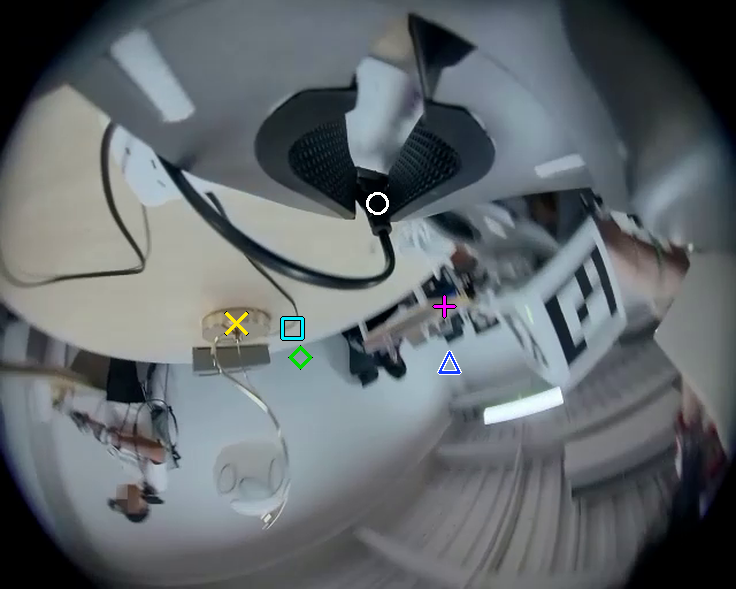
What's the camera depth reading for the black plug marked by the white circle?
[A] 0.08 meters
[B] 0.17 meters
A

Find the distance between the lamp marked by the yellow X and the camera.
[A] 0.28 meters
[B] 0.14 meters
A

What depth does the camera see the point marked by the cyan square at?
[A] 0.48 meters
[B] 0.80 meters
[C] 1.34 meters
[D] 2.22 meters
A

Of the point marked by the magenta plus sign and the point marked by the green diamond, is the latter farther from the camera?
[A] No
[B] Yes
B

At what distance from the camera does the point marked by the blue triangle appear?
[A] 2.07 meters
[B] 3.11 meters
B

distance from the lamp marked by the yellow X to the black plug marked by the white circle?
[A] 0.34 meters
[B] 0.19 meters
A

